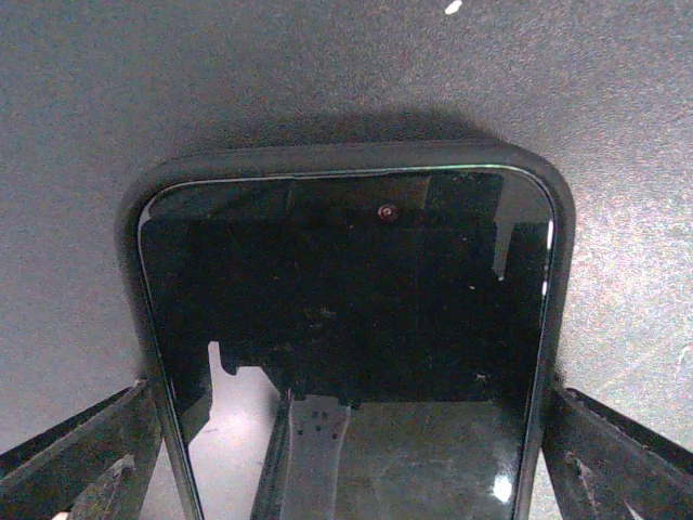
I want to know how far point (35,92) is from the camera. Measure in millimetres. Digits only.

72

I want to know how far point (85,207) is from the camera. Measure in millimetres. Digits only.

79

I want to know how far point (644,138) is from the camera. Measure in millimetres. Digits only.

75

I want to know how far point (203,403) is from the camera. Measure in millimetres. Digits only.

85

